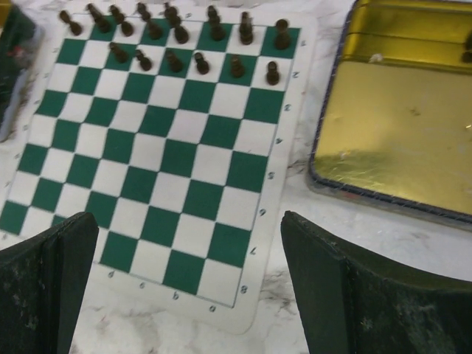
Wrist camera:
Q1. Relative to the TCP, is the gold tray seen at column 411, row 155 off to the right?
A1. yes

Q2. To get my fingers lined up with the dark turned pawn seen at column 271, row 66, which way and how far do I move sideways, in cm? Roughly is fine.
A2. right 8

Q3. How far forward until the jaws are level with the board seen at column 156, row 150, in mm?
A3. 168

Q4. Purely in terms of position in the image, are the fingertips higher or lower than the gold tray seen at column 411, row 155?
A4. lower

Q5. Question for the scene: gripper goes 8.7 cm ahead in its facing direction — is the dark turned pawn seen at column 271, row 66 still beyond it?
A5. yes

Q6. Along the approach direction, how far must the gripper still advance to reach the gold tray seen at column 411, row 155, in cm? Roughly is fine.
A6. 12

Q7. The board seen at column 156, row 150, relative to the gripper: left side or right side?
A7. left

